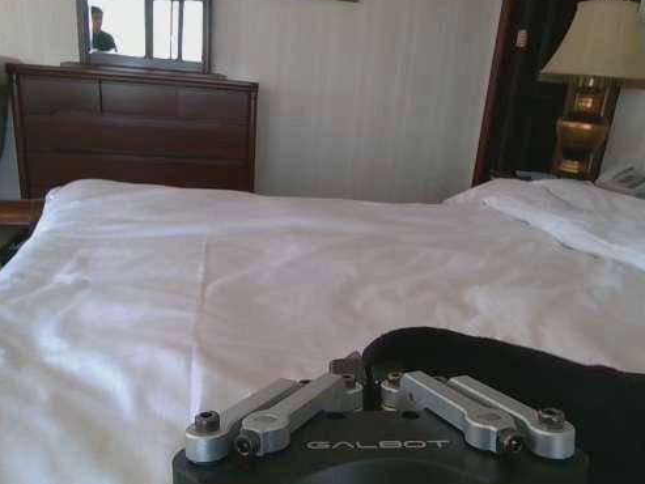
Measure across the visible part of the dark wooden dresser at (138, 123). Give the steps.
True span ≈ 113.0 cm
Opposite edges: (15, 127), (256, 120)
Span in pixels = √((256 - 15)² + (127 - 120)²) = 241 px
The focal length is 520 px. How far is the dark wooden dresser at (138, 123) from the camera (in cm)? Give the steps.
Depth = focal length × true span / span in pixels = 520 × 113.0 / 241 = 243.8 cm
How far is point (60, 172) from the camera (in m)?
2.499
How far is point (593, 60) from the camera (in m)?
2.031
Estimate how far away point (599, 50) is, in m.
2.027
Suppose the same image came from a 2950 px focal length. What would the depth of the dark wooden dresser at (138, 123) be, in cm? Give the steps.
Depth = focal length × true span / span in pixels = 2950 × 113.0 / 241 = 1383.2 cm
